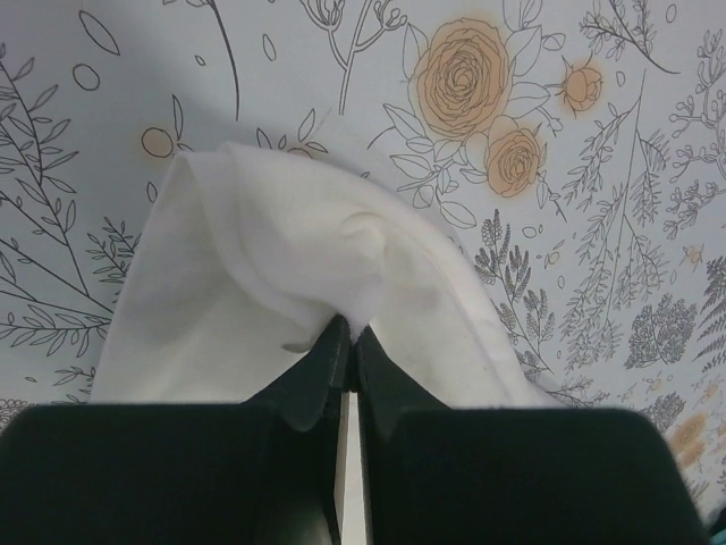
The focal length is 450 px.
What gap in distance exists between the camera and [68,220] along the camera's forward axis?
0.125 m

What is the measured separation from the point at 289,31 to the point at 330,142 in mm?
34

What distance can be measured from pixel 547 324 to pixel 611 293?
0.044 meters

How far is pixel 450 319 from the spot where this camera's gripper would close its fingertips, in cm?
4.1

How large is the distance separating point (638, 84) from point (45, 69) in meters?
0.211

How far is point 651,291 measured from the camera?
0.249 meters

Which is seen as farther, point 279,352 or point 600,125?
point 600,125

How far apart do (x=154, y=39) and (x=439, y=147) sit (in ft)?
0.314

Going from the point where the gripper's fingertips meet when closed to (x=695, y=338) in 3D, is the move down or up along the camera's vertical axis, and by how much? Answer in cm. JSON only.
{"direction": "down", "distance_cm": 2.3}

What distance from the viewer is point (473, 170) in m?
0.170

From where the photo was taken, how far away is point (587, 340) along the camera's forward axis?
245 millimetres

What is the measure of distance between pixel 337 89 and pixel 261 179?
1.46 inches

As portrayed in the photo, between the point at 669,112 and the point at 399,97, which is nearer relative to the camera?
the point at 399,97

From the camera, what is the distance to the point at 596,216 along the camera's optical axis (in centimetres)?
20.7

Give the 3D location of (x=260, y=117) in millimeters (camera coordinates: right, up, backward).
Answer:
(-28, 48, -133)

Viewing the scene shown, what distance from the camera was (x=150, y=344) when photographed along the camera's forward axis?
0.147m

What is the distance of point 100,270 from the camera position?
13.4cm

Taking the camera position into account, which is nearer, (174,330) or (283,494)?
(283,494)

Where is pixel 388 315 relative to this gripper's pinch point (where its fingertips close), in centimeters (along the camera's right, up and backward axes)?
(1.4, 0.4, -1.6)

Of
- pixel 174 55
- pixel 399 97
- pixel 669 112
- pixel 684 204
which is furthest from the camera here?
pixel 684 204

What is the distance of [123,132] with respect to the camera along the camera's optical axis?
12.1 centimetres

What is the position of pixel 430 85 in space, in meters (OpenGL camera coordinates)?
(0.026, 0.064, -0.150)

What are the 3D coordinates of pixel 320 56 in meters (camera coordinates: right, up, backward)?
(-0.010, 0.066, -0.132)

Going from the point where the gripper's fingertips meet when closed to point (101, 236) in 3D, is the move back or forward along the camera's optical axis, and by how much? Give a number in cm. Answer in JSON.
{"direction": "back", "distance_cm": 1.9}

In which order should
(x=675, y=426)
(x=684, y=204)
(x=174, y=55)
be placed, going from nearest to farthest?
(x=174, y=55)
(x=684, y=204)
(x=675, y=426)

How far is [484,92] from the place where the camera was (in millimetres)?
158

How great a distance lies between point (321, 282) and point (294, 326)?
21 millimetres
